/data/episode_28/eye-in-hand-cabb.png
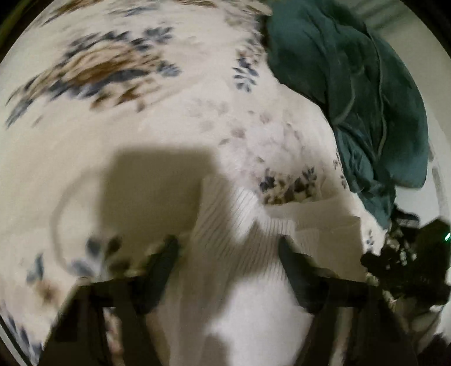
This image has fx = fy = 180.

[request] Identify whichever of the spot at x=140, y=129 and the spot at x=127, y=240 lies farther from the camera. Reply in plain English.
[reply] In this photo, of the spot at x=140, y=129 and the spot at x=127, y=240, the more distant one is the spot at x=140, y=129.
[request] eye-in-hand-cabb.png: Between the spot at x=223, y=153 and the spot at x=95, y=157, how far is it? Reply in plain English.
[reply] Straight-line distance, the spot at x=95, y=157 to the spot at x=223, y=153: 134 mm.
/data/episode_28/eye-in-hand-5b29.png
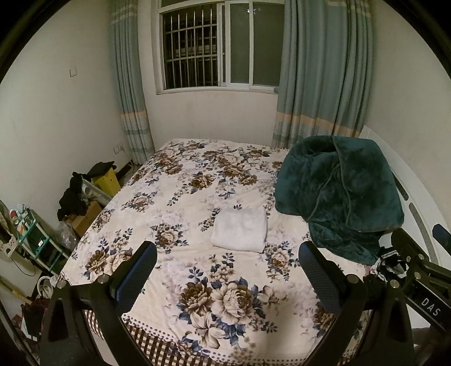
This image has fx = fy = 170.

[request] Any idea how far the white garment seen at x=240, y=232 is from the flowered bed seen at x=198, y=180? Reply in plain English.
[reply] The estimated distance from the flowered bed seen at x=198, y=180 to the white garment seen at x=240, y=232 is 399 mm.
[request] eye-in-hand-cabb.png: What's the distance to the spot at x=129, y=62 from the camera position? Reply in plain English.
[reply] The distance from the camera to the spot at x=129, y=62 is 167 mm.
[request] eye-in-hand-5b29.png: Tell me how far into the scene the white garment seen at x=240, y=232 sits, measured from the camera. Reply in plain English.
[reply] Along the camera's viewing axis, the white garment seen at x=240, y=232 is 656 mm out.
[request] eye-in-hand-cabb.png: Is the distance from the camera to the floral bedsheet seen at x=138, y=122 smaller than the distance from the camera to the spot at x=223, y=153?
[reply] yes
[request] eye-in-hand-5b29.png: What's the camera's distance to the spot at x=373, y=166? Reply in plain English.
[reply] The depth of the spot at x=373, y=166 is 590 mm.
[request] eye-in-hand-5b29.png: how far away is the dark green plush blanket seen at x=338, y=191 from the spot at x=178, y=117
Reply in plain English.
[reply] The spot at x=178, y=117 and the dark green plush blanket seen at x=338, y=191 are 1353 mm apart.
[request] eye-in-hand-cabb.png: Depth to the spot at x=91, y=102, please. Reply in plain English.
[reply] The spot at x=91, y=102 appears at a camera distance of 136 mm.
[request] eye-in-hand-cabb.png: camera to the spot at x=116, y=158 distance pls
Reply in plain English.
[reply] The distance between the lens and the spot at x=116, y=158 is 141 mm.
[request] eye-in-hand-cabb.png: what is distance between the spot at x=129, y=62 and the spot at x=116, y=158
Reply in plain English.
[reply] The distance from the spot at x=129, y=62 to the spot at x=116, y=158 is 138 mm.
